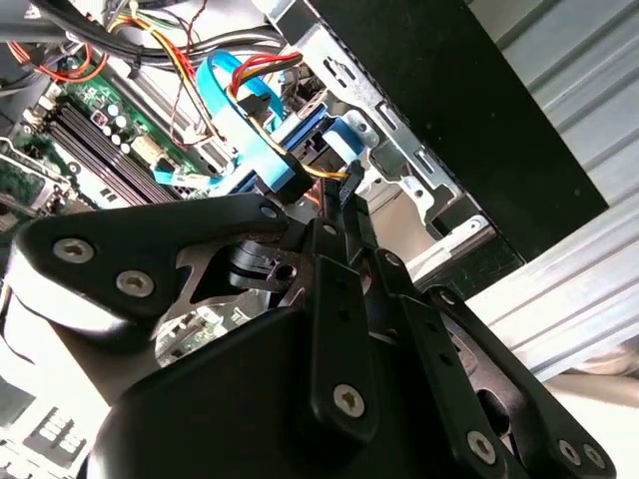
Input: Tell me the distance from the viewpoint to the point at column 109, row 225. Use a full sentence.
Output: In this image, the depth of the point at column 109, row 225 is roughly 3.2 inches.
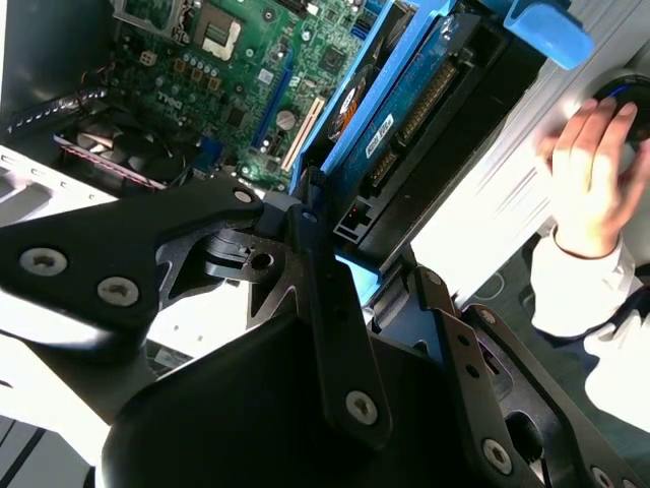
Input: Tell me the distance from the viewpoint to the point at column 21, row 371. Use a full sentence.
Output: In this image, the depth of the point at column 21, row 371 is roughly 2.6 inches.
